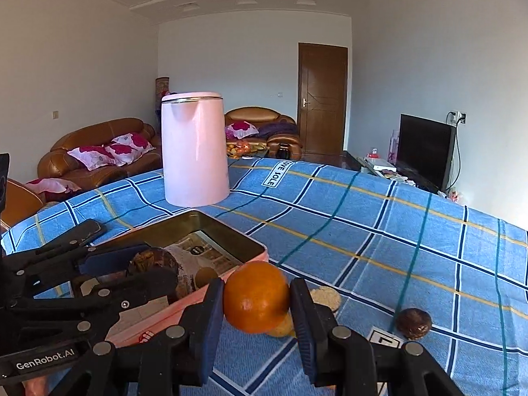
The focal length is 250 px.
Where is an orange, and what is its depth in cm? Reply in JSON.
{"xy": [255, 297], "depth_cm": 10.6}
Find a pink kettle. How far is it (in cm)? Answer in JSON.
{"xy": [194, 148], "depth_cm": 43.0}
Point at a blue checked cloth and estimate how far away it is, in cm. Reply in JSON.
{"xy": [393, 249], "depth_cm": 33.1}
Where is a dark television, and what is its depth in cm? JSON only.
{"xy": [426, 151], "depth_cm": 142.1}
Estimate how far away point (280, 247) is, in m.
0.342
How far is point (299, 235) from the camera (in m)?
0.370
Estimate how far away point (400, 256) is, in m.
0.315
